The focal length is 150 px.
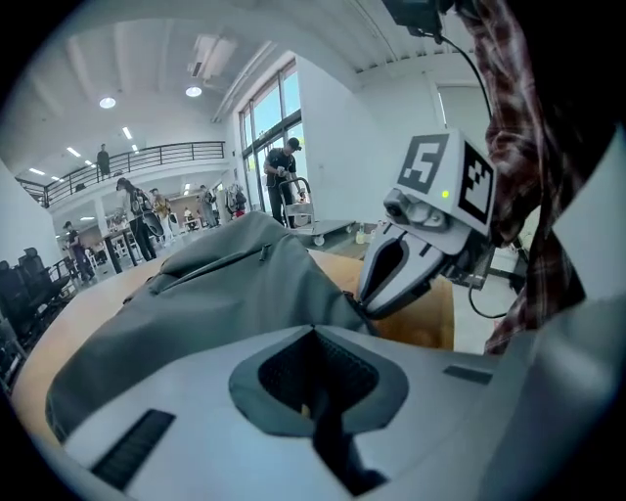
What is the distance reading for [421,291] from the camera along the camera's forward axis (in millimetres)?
111

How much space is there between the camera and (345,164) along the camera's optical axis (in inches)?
90.20

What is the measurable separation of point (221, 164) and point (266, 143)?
2.44m

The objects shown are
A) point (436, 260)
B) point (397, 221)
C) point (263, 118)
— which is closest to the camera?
point (436, 260)

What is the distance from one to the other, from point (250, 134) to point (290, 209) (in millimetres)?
4317

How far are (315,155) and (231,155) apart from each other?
416.6 cm

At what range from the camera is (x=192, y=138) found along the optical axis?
3.78 meters

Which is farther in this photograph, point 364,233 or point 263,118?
point 263,118

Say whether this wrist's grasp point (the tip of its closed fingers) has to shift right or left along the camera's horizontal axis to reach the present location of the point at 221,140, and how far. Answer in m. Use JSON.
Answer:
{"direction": "left", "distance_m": 3.646}

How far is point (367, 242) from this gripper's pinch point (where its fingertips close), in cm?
216.3

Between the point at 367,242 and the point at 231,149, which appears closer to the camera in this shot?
the point at 367,242

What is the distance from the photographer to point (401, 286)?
0.12 meters

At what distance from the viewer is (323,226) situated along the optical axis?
2194 mm

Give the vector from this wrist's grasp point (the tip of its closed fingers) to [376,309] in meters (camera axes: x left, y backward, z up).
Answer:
(-0.054, -0.021, -0.002)

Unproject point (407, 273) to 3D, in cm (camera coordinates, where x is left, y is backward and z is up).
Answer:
(-8.3, -11.5, -1.8)

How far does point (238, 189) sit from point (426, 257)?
19.279 feet

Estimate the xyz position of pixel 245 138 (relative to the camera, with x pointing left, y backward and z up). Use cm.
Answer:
(239.8, -426.9, 411.0)

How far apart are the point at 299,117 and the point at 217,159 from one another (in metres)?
3.93

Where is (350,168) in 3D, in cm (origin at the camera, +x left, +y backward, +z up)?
(-66.1, -226.7, 142.2)

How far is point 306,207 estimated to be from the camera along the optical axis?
1.80 metres

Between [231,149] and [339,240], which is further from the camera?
[231,149]

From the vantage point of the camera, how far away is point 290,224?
220.9 cm

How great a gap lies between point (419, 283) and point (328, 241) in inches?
83.10

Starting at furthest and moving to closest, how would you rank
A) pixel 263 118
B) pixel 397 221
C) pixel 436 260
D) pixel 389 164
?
pixel 263 118
pixel 389 164
pixel 397 221
pixel 436 260

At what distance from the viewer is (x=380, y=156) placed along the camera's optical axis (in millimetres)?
1894

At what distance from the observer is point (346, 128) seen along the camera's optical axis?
2.01 meters
